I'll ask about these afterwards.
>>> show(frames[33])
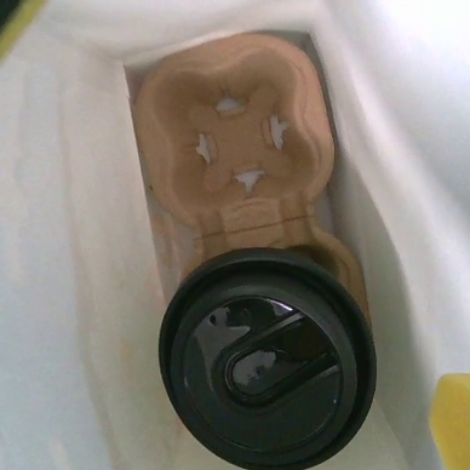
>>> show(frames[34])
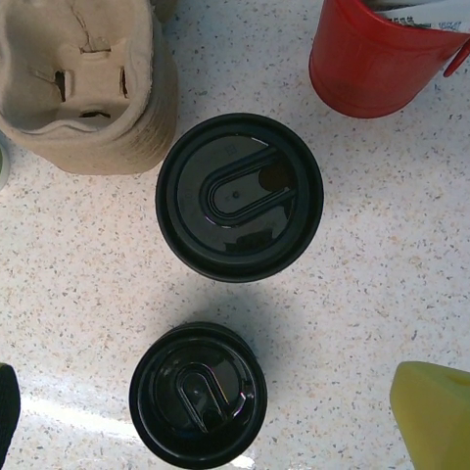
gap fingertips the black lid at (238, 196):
11.5 centimeters
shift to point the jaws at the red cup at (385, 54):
right by 10.6 centimeters, up by 7.1 centimeters
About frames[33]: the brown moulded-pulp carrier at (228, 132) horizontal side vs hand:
right
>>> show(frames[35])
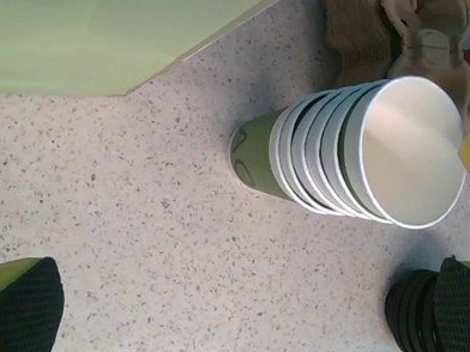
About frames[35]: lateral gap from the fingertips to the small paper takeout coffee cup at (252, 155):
right by 0.2 centimeters
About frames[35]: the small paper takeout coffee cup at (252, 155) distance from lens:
37.5 centimeters
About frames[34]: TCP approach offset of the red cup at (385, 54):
17.5 centimeters
